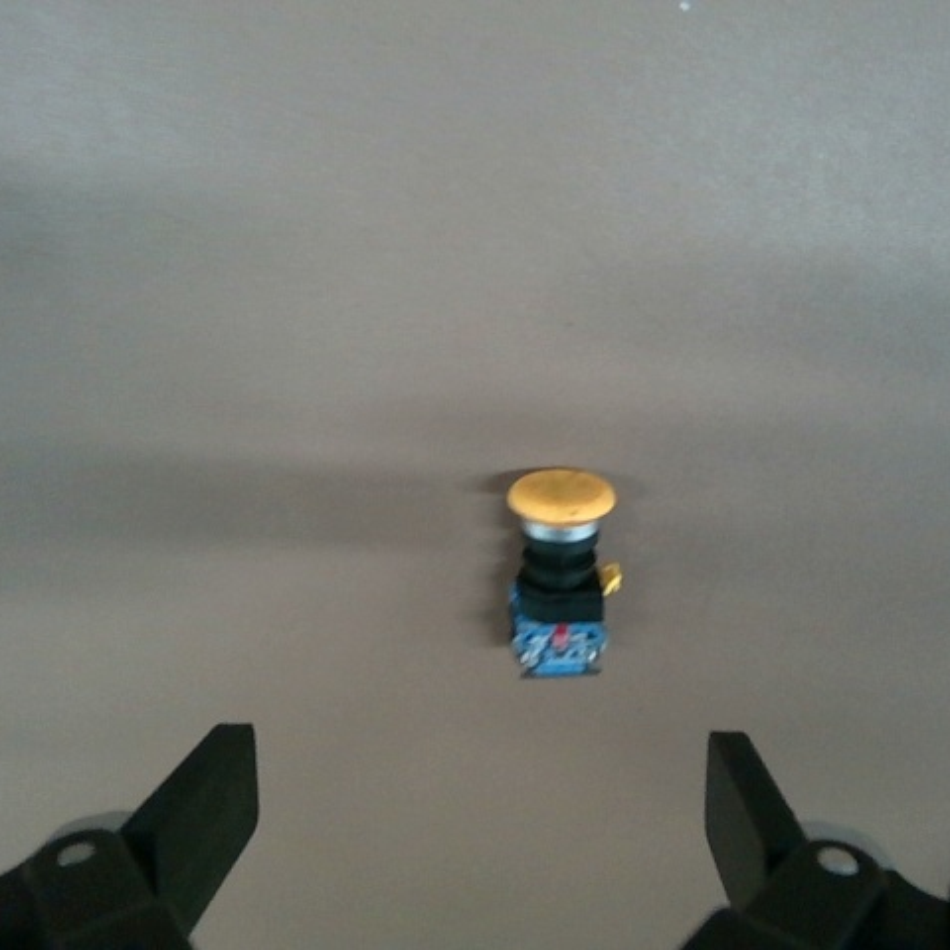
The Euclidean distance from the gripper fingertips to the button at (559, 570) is 128mm.
